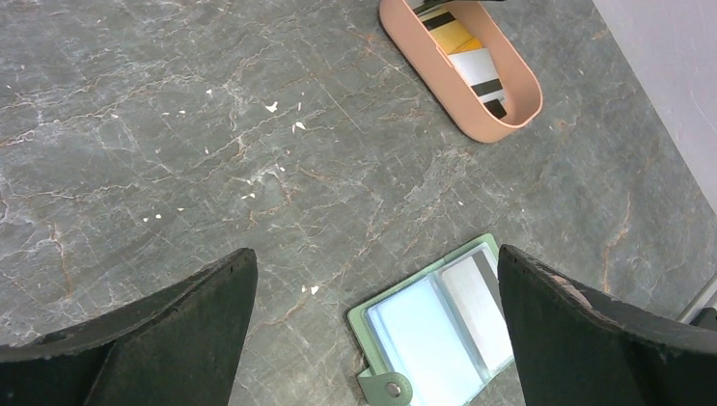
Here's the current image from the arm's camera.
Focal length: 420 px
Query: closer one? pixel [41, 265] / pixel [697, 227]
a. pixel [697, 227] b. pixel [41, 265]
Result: b
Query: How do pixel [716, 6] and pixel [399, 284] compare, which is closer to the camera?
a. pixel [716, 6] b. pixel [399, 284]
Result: b
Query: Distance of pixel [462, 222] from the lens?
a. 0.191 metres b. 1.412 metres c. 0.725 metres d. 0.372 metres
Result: d
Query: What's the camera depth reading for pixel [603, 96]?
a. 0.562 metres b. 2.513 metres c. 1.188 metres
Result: a
